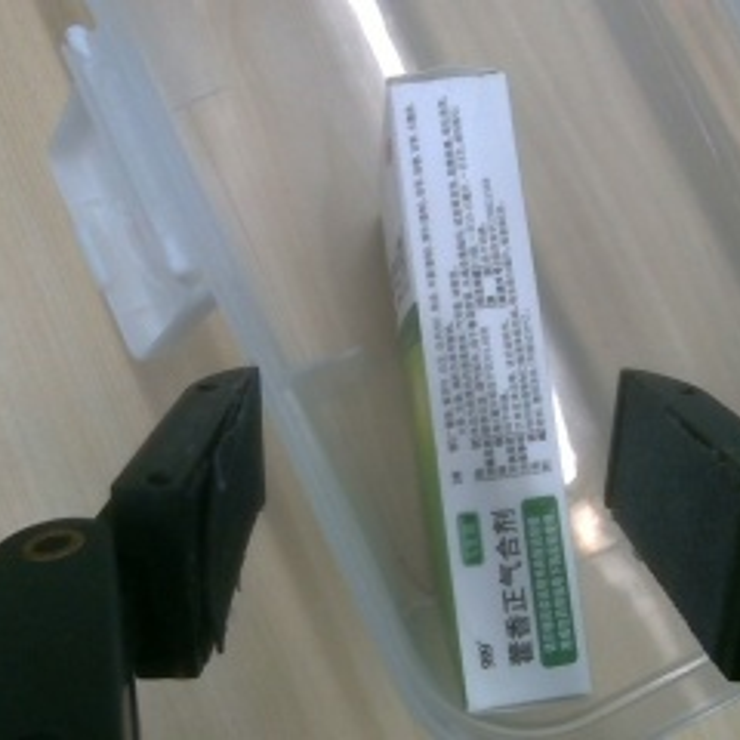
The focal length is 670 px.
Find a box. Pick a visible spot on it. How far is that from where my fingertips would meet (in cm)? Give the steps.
Where the fingertips would meet: pixel (428, 408), depth ~ 11.2 cm
Box: pixel (454, 208), depth ~ 14.9 cm
Ahead = object depth - fingertip depth = 14.9 - 11.2 = 3.7 cm
Right of the fingertips ~ 0.9 cm
Down from the fingertips ~ -4.2 cm
Total distance = sqrt(ahead**2 + right**2 + down**2) = sqrt(3.7**2 + 0.9**2 + (-4.2)**2) = 5.7 cm
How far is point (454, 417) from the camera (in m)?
0.146
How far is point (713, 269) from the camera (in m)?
0.250
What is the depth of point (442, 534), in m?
0.152
